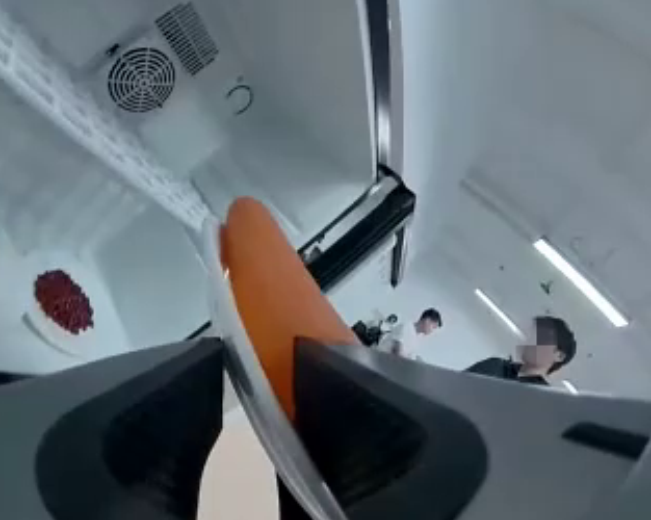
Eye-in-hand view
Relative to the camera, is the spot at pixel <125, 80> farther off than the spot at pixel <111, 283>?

nope

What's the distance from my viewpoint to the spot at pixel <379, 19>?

about 18.9 centimetres

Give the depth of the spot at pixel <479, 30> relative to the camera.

about 182.1 centimetres

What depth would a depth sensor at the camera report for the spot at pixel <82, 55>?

about 21.2 centimetres

